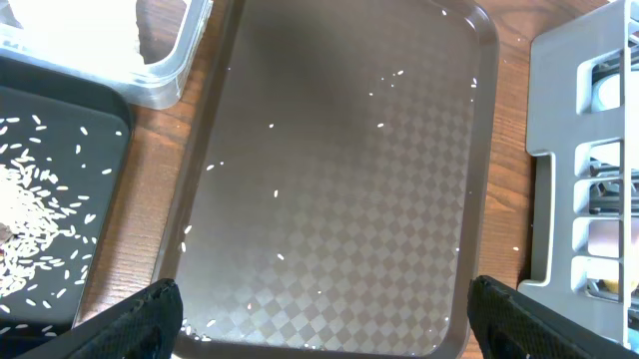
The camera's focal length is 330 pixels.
Input: How much more forward travel do the fingers need to be level with the dark brown serving tray at x=324, y=224 in millimeters? Use a full sentence.
Output: The gripper's remaining advance to be level with the dark brown serving tray at x=324, y=224 is 181 millimeters.
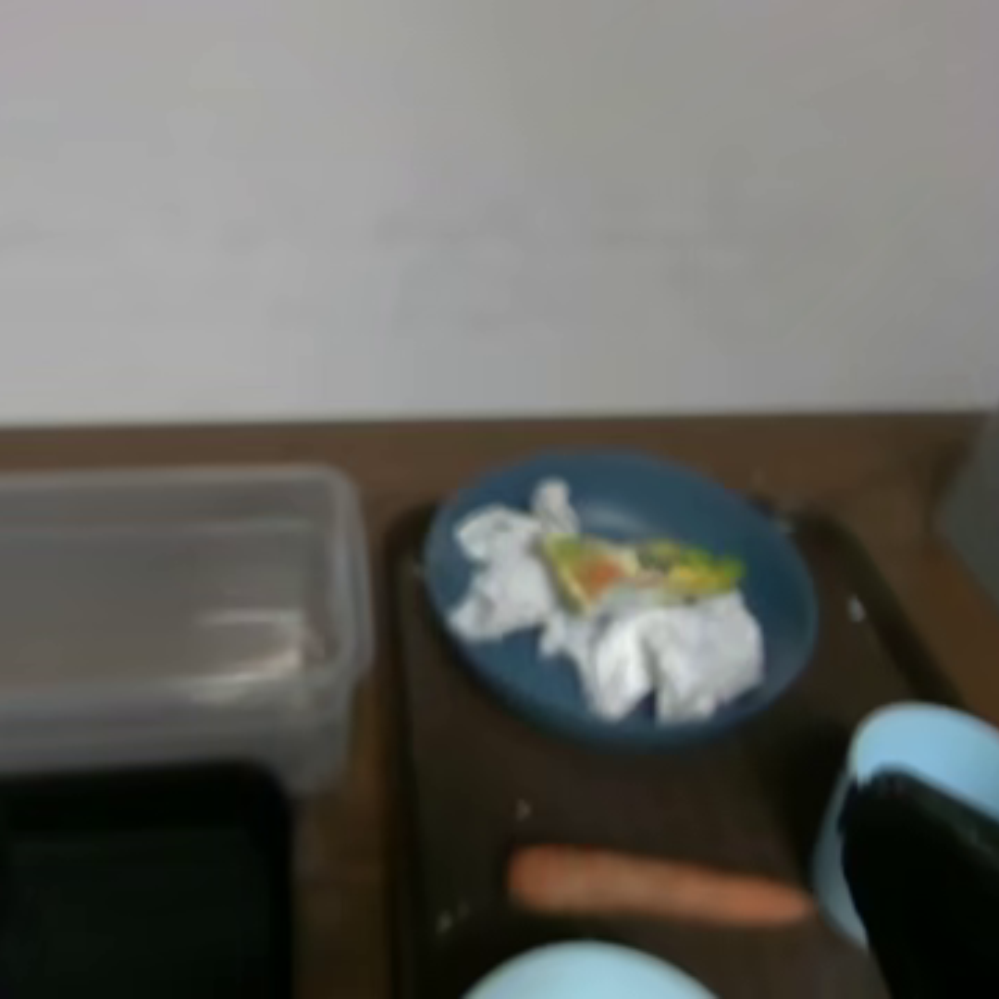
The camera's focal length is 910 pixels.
Input: How much more forward travel do the fingers need to be level with the cup at x=928, y=739 in millimeters? Use a full sentence.
Output: The gripper's remaining advance to be level with the cup at x=928, y=739 is 220 millimeters.
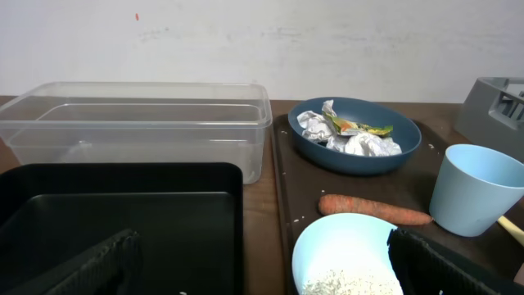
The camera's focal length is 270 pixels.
Input: How much more forward travel do the fingers need to be level with the dark brown serving tray at x=401, y=188 in millimeters? Use a full sentence.
Output: The gripper's remaining advance to be level with the dark brown serving tray at x=401, y=188 is 232 millimeters.
